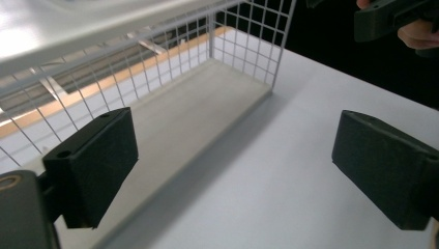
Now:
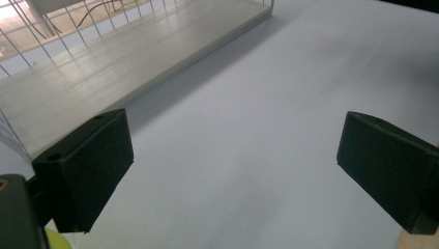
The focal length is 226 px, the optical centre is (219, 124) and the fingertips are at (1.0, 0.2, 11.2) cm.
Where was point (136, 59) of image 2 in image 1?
[151, 146]
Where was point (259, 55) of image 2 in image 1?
[265, 143]
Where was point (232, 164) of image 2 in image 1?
out of view
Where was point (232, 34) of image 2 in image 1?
[239, 119]
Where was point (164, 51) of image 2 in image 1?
[178, 139]
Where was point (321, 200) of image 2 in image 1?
out of view
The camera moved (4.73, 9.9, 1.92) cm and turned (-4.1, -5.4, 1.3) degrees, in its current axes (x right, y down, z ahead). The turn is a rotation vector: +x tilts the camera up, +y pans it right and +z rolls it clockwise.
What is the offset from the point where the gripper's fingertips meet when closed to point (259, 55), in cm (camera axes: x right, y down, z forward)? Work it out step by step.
Same point in image 1: (265, 143)
Lens distortion: small
With the camera's turn undone = (265, 143) rotated by (4.1, 5.4, -1.3) degrees = (288, 126)
Disparity in y = 126 - 55 = 71 px
Pixels from centre = 126 - 124 = 2 px
Depth = (focal length · move down - pixels from centre · move ahead) / disparity = (226 · 9.9 - 2 · 1.92) / 71 = (2237.4 - 3.84) / 71 = 2233.56 / 71 = 31.5 cm
Right of the camera = (x - centre x) · depth / focal length = (259 - 219) · 31.5 / 226 = 5.6 cm
Down from the camera = (y - centre y) · depth / focal length = (55 - 124) · 31.5 / 226 = -9.6 cm
From the fingertips = (right, down, depth) - fingertips = (5.6, -9.6, 31.5) - (1.0, 0.2, 11.2) = (4.6, -9.8, 20.3) cm
Would the fingertips close on that exact spot? no
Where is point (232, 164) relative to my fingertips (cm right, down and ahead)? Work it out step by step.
Same point in image 1: out of view, so can't triangulate
Depth by eye ≈ 20.5 cm
Right of the camera = (x - centre x) · depth / focal length = (232 - 219) · 20.5 / 226 = 1.2 cm
Down from the camera = (y - centre y) · depth / focal length = (164 - 124) · 20.5 / 226 = 3.6 cm
From the fingertips = (right, down, depth) - fingertips = (1.2, 3.6, 20.5) - (1.0, 0.2, 11.2) = (0.2, 3.4, 9.3) cm
Would the fingertips close on that exact spot? no
